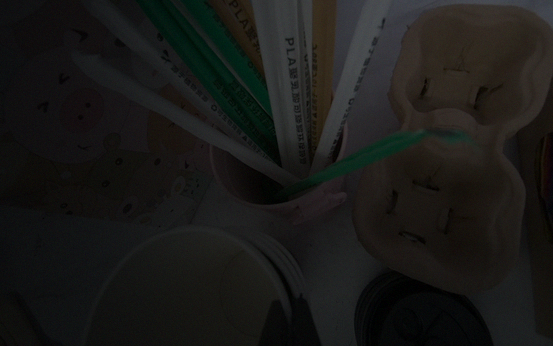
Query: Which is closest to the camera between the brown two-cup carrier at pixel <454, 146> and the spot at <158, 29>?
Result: Comparing the brown two-cup carrier at pixel <454, 146> and the spot at <158, 29>, the smaller distance from the camera belongs to the spot at <158, 29>.
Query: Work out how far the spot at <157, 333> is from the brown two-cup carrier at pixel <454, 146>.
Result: A string stretched from the spot at <157, 333> to the brown two-cup carrier at pixel <454, 146> would measure 23.0 cm.
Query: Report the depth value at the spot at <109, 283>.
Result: In camera coordinates, the spot at <109, 283> has a depth of 9.9 cm.
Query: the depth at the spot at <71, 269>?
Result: Looking through the camera, the spot at <71, 269> is about 32.0 cm away.
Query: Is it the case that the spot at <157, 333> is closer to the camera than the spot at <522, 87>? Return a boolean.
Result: true
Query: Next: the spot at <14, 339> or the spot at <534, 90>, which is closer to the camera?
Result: The nearer to the camera, of the spot at <14, 339> and the spot at <534, 90>, is the spot at <534, 90>.
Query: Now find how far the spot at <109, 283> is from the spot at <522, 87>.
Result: As the crow flies, the spot at <522, 87> to the spot at <109, 283> is 28.3 cm.
